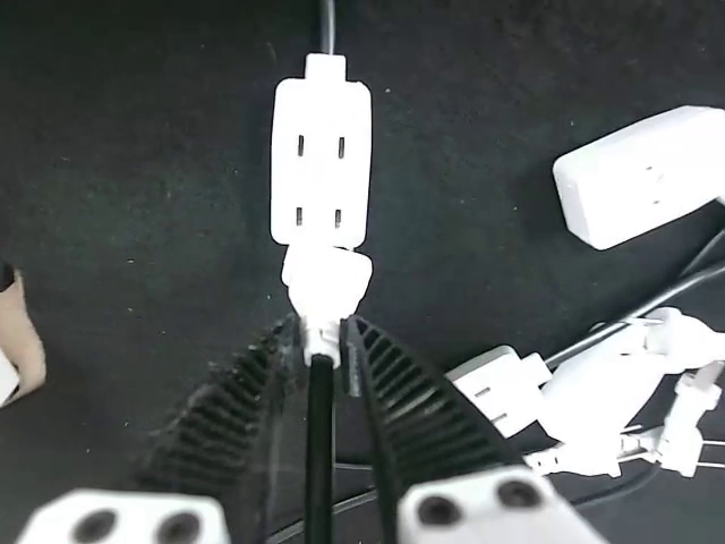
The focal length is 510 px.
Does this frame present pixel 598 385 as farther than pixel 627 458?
No

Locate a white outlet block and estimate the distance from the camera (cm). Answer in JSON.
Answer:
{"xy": [321, 162], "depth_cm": 15.0}

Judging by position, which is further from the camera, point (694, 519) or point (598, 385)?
point (694, 519)

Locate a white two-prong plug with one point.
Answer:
(326, 280)

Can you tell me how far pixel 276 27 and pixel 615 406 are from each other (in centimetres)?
18.3

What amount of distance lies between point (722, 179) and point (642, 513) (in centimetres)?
18.7

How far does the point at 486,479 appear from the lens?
77mm

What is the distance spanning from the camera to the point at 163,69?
156 mm

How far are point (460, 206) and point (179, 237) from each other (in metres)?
0.099

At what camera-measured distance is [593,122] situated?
17.0 cm

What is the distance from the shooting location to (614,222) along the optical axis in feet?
0.537

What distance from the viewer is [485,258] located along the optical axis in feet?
0.627

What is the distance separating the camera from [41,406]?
211 mm

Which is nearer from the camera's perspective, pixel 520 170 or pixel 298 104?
pixel 298 104

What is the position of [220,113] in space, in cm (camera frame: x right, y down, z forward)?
(-4.3, -4.8, 16.3)

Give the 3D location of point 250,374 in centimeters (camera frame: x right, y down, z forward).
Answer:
(-2.2, 2.3, 10.6)

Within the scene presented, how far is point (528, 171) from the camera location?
17.6cm

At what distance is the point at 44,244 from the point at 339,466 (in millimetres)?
152

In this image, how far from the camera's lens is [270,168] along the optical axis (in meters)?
0.172
